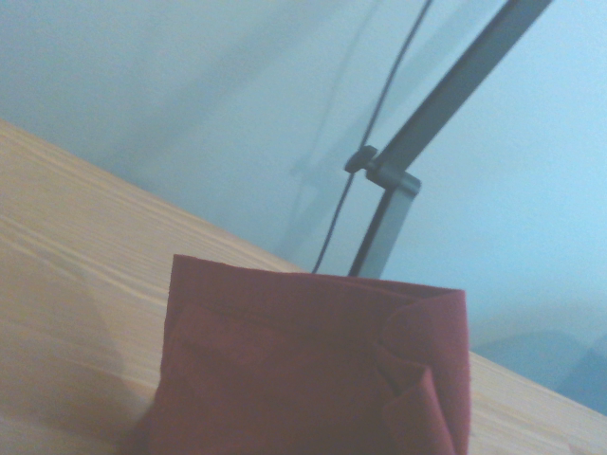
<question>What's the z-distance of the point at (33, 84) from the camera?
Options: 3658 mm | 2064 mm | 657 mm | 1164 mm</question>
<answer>657 mm</answer>
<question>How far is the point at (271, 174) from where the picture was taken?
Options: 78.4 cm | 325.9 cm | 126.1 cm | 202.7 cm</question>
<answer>78.4 cm</answer>
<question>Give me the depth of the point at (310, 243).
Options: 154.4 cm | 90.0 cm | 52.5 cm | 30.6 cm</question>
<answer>90.0 cm</answer>
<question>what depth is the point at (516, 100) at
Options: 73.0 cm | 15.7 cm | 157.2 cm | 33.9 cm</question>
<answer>73.0 cm</answer>
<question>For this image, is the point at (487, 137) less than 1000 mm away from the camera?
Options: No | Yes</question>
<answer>Yes</answer>
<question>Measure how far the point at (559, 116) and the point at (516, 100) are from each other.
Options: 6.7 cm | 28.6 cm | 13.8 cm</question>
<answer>6.7 cm</answer>
